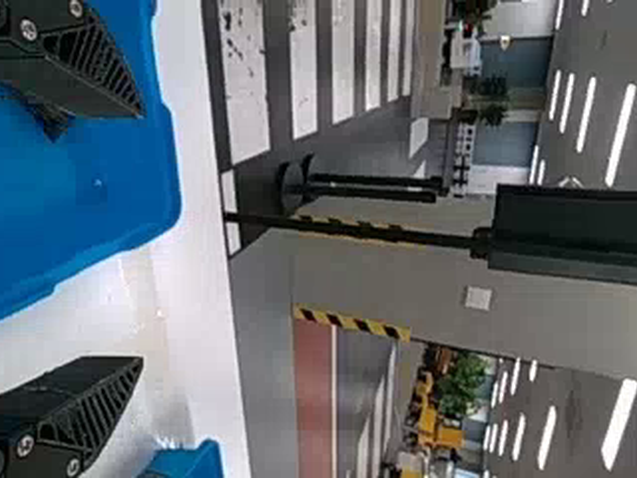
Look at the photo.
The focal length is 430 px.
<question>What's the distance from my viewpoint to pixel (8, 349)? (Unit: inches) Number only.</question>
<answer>14</answer>
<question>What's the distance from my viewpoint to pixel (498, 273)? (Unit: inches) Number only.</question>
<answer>93</answer>
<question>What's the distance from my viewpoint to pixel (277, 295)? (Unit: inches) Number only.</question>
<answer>107</answer>
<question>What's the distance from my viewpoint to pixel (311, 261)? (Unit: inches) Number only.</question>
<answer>109</answer>
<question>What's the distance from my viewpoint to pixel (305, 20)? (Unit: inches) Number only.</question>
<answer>103</answer>
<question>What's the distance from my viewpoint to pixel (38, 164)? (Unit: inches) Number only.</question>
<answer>15</answer>
